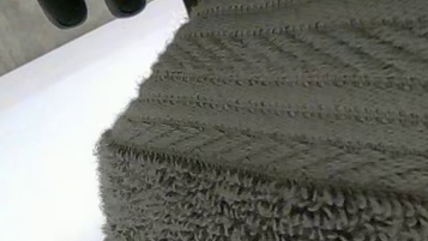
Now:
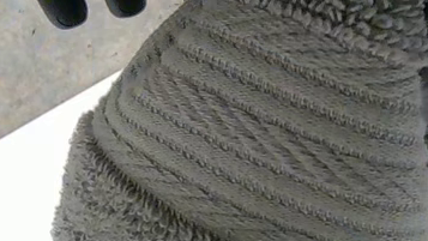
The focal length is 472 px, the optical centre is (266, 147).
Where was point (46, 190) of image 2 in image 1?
out of view
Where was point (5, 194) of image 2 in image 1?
out of view
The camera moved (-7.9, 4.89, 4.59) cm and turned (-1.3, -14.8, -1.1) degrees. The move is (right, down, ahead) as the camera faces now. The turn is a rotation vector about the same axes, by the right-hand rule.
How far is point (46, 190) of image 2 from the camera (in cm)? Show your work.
Match in image 1: out of view, so can't triangulate
Depth by eye ≈ 44.3 cm
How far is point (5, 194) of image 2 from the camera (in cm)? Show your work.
Match in image 1: out of view, so can't triangulate
Depth by eye ≈ 46.9 cm
